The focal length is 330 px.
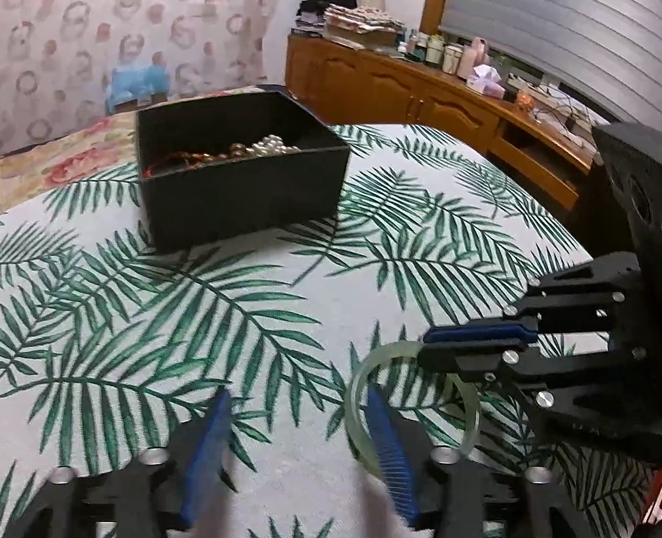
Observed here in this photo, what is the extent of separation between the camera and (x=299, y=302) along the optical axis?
178 millimetres

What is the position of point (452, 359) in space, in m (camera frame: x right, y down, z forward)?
(0.059, 0.042, 0.147)

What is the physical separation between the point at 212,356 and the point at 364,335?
79mm

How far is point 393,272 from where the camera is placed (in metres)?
0.208

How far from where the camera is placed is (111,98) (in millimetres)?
1372

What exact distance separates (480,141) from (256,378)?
128.6 centimetres

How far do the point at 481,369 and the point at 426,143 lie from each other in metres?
0.323

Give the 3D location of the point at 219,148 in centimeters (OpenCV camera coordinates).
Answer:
(-9.6, -11.0, 26.9)

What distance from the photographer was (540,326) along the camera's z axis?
14.5cm

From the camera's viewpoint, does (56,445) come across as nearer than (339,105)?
Yes

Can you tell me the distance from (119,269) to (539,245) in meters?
0.350

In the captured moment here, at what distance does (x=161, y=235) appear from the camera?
0.174 meters

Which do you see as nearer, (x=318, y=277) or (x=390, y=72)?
(x=318, y=277)

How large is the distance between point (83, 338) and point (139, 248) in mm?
71

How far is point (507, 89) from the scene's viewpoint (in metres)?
1.209

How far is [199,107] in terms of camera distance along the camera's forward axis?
0.238 metres

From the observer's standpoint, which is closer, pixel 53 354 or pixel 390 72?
pixel 53 354

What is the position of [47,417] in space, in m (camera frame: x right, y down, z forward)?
(-0.136, 0.067, 0.102)

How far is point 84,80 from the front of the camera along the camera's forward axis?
1217mm

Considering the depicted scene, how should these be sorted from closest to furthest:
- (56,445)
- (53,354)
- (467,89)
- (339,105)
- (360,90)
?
(56,445), (53,354), (467,89), (360,90), (339,105)

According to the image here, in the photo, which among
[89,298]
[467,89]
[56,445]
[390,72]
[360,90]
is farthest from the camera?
[360,90]

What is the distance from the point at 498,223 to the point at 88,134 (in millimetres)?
1319

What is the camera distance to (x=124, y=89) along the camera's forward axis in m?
1.378
